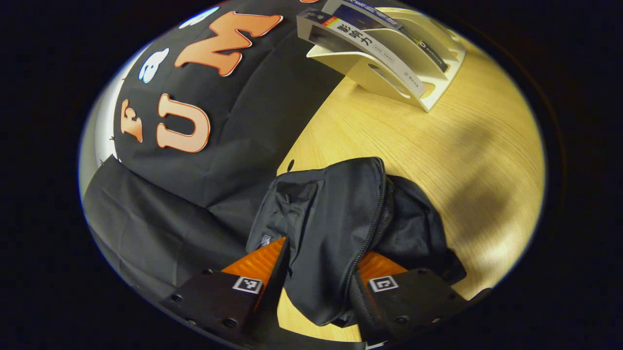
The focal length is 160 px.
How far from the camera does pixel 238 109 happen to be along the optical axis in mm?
521

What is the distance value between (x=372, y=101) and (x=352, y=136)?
115mm

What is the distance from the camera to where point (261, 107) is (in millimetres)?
540

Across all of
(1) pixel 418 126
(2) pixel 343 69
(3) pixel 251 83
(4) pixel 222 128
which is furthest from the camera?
(4) pixel 222 128

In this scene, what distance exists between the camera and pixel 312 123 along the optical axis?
0.590 meters

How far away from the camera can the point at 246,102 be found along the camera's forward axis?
0.507m

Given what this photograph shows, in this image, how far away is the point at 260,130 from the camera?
2.029ft

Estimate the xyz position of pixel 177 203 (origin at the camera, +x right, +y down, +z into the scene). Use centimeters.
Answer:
(-85.3, 19.1, 72.3)

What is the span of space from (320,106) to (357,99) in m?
0.265

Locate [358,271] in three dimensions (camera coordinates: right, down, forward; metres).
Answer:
(0.033, 0.071, 0.084)

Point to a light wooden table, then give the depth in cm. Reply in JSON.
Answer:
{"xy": [438, 146], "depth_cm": 15.1}

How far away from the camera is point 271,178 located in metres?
0.843

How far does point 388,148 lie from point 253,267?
0.838 feet

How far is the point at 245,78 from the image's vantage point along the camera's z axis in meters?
0.429

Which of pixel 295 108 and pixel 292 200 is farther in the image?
pixel 295 108

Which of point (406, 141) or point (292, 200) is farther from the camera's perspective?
point (292, 200)

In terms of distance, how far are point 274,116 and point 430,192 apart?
609mm

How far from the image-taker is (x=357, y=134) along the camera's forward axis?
1.045 ft
